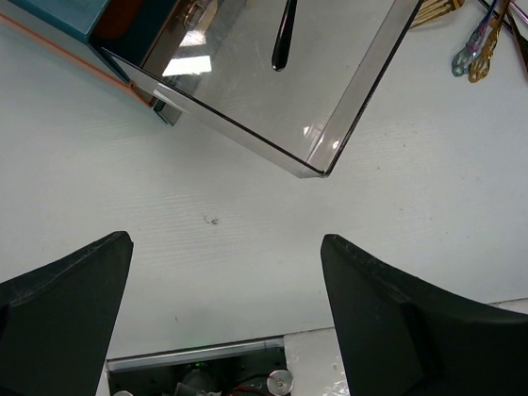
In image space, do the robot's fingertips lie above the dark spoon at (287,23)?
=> no
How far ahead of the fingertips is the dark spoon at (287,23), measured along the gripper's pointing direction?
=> 18.2 cm
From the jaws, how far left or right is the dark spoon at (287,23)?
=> right by 3.9 cm
